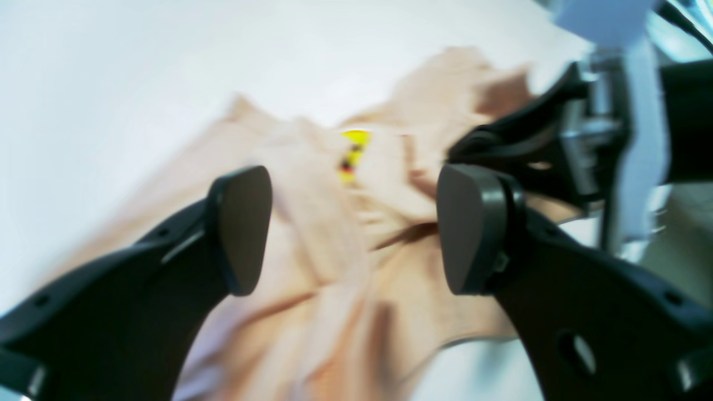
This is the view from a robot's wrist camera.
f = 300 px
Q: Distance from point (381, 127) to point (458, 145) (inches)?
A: 2.8 inches
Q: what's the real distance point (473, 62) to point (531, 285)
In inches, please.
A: 10.5 inches
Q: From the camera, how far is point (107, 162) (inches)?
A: 7.7 inches
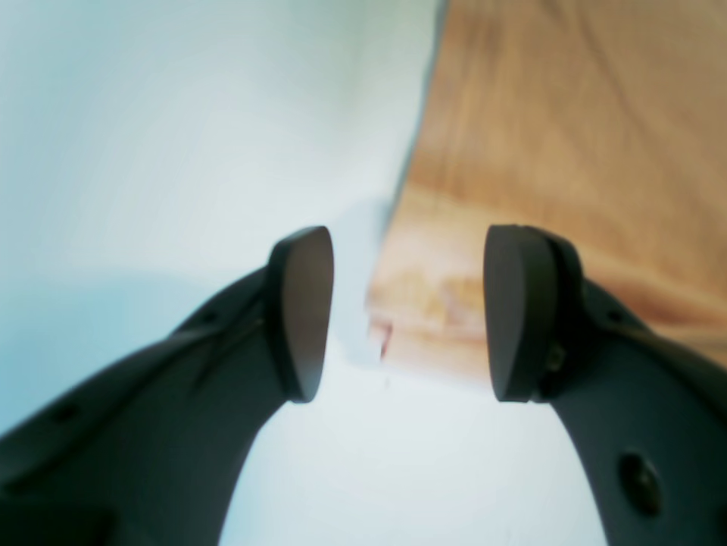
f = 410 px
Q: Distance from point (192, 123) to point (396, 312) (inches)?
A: 4.8 inches
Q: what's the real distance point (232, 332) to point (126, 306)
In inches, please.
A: 4.9 inches
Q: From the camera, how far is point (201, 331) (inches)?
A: 3.2 inches
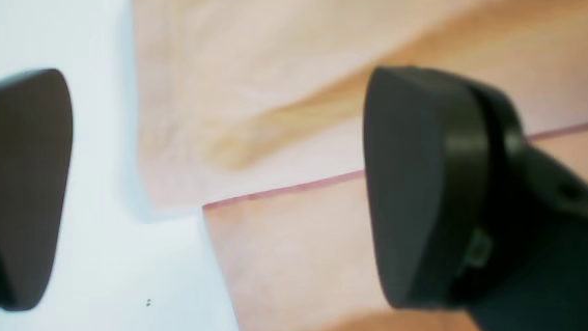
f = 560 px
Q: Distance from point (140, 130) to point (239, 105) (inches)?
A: 1.7 inches
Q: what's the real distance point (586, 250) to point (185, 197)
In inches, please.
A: 6.2 inches
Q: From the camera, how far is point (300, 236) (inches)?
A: 7.9 inches
